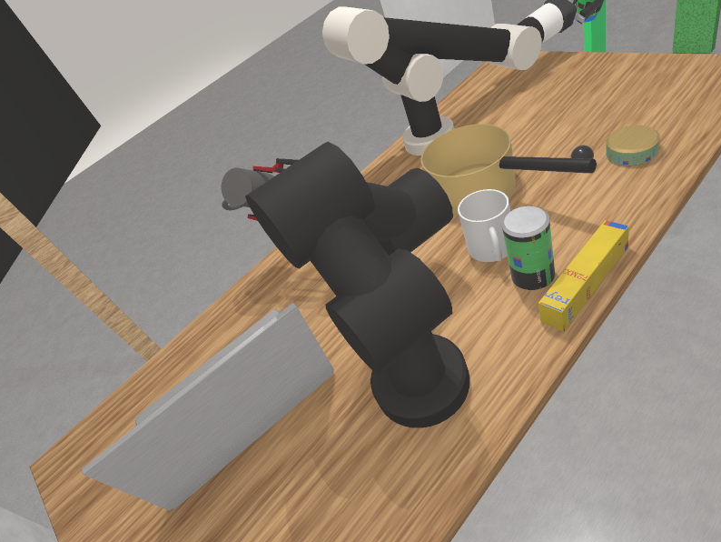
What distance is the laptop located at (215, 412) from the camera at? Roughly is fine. Looks like 64 cm.
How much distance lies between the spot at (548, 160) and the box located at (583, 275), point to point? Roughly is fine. Around 21 cm, point to point.
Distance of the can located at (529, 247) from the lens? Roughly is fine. Its depth is about 70 cm.
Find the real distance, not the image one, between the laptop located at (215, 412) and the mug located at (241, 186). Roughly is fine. About 40 cm, straight-line.
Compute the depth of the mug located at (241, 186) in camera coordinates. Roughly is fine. Looks like 86 cm.
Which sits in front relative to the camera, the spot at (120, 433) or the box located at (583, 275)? That would be the box located at (583, 275).
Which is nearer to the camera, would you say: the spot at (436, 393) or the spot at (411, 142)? Closer: the spot at (436, 393)
